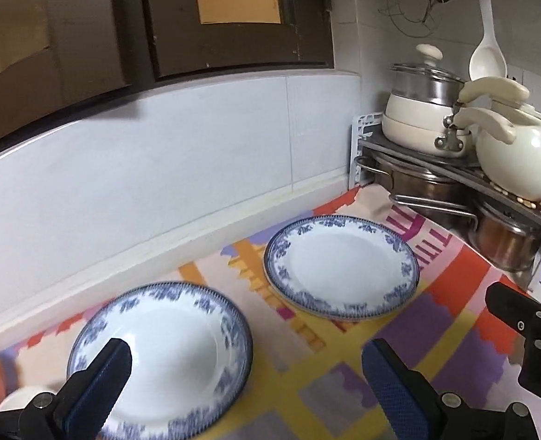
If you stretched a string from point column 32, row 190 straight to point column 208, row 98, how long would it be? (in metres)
approximately 0.24 m

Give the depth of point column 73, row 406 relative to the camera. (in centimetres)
approximately 5 cm

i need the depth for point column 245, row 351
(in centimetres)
approximately 26 cm

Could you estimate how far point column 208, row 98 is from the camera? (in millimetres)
approximately 334 mm

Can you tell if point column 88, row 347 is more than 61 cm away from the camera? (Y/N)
N

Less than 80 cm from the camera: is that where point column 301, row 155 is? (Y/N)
Y

